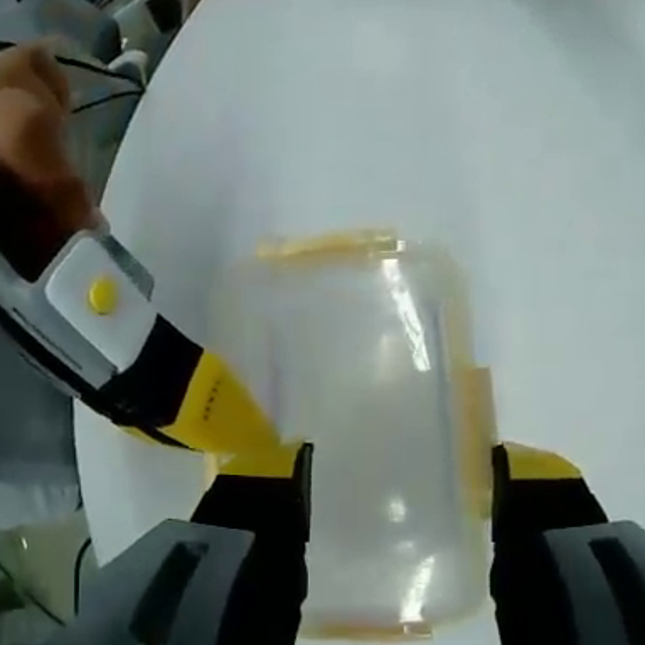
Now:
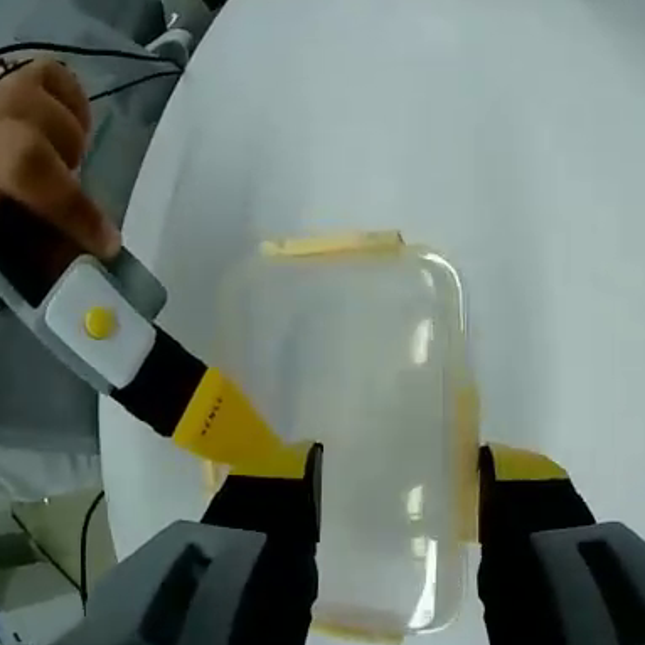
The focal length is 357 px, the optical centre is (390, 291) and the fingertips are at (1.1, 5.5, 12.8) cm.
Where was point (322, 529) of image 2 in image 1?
[311, 529]
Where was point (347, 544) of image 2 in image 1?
[335, 546]
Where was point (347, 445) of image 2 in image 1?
[340, 444]
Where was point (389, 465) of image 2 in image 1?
[385, 464]
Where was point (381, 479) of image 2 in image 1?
[376, 479]
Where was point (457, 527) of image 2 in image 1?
[464, 526]
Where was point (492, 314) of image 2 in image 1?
[480, 310]
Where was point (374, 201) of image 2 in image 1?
[343, 205]
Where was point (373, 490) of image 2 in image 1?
[366, 491]
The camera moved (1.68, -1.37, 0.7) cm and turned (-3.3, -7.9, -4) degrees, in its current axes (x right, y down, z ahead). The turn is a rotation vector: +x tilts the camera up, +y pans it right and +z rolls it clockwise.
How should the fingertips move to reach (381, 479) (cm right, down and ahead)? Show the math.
Match in image 1: (376, 479)
Lens distortion: significant, but it mostly cancels in the depth
Corrected for the turn = (376, 479) rotated by (3.3, 7.9, 4) degrees = (413, 454)
Disparity in x = 413 - 381 = 32 px
Pixels from centre = 413 - 390 = 23 px
Depth = (focal length × move right - pixels from centre × move ahead) / disparity = (357 × 1.68 - 23 × 0.7) / 32 = (599.76 - 16.1) / 32 = 583.66 / 32 = 18.2 cm
Right of the camera ≈ -0.5 cm
Down from the camera ≈ 10.6 cm
From the fingertips = (right, down, depth) - fingertips = (-0.5, 10.6, 18.2) - (1.1, 5.5, 12.8) = (-1.6, 5.1, 5.4) cm
Between the fingers? no
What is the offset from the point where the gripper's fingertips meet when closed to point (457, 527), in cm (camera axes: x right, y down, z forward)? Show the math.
Match in image 1: (464, 526)
Lens distortion: too large to triangulate
Estimated depth ≈ 17.4 cm
Right of the camera ≈ 3.9 cm
Down from the camera ≈ 14.0 cm
From the fingertips = (right, down, depth) - fingertips = (3.9, 14.0, 17.4) - (1.1, 5.5, 12.8) = (2.8, 8.5, 4.6) cm
Between the fingers? no
